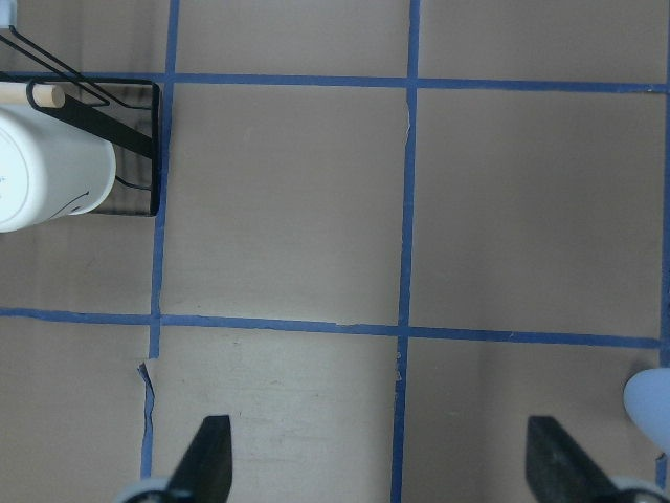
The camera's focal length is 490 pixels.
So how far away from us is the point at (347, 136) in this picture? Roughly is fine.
47 cm
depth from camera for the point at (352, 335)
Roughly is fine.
47 cm
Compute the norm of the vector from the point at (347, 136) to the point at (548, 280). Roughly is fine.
24 cm
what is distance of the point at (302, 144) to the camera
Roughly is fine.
48 cm
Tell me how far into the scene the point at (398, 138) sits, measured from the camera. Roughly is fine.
47 cm
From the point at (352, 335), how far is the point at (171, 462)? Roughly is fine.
21 cm
